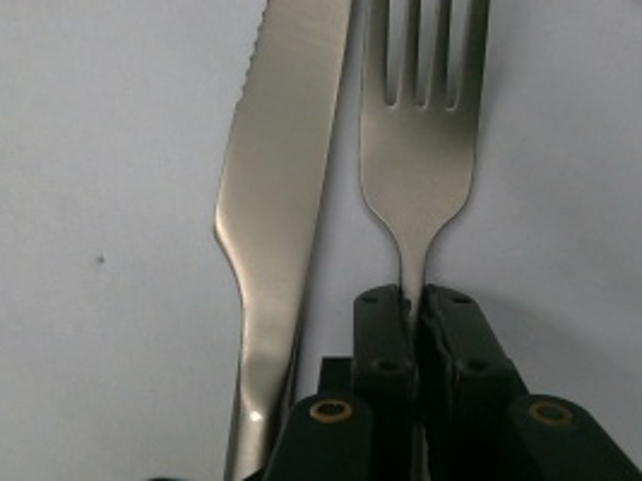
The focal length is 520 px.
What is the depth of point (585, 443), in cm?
6.2
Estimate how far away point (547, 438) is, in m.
0.062
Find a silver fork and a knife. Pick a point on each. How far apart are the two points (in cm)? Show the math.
Silver fork: pixel (419, 135), depth ≈ 8.6 cm
Knife: pixel (282, 126), depth ≈ 10.6 cm
Gap across the image ≈ 2.7 cm
Depth gap = 10.6 − 8.6 = 2.0 cm
Total distance = √(gap across the image² + depth gap²) = √(2.7² + 2.0²) = 3.4 cm
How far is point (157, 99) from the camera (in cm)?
10.7
